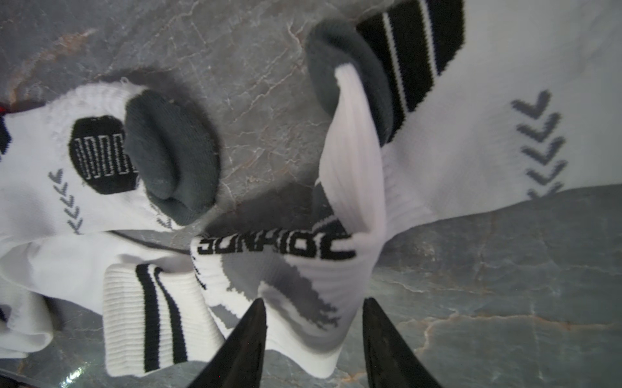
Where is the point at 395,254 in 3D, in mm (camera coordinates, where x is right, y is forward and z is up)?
(45, 119, -34)

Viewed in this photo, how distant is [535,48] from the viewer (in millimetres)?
86

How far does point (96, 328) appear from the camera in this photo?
194 millimetres

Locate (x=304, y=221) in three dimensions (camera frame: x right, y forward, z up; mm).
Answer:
(-5, 128, -18)

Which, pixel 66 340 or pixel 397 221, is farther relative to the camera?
pixel 66 340

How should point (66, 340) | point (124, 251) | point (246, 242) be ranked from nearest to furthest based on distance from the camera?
1. point (246, 242)
2. point (124, 251)
3. point (66, 340)

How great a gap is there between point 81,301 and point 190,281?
0.434 ft

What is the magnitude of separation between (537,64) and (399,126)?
0.181 feet

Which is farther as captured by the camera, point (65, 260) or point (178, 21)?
point (65, 260)

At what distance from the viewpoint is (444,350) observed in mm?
123

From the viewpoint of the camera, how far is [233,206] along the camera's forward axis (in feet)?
0.449

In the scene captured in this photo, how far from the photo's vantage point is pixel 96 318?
192 mm

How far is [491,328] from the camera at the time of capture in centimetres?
11.5

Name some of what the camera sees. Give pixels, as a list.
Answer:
- white sock (302,285)

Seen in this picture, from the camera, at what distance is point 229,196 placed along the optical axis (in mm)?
136

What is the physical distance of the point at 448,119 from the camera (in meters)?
0.097

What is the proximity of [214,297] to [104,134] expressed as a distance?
11.2 centimetres

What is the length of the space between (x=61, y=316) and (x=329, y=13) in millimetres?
321
